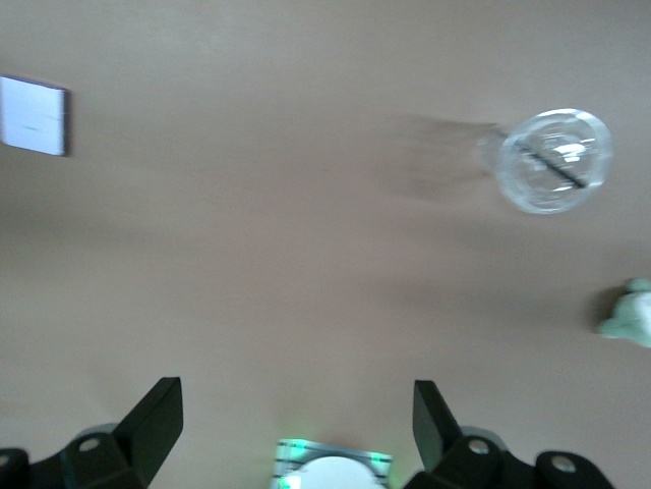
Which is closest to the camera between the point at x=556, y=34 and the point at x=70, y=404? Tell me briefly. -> Closer: the point at x=556, y=34
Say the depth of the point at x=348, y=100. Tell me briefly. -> Roughly 49.0cm from the viewpoint.
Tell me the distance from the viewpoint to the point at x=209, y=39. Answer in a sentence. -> It's roughly 47.5cm from the lens.
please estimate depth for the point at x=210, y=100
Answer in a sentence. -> I'd say 49.8cm.
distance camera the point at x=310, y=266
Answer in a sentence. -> It's 56.8cm away.
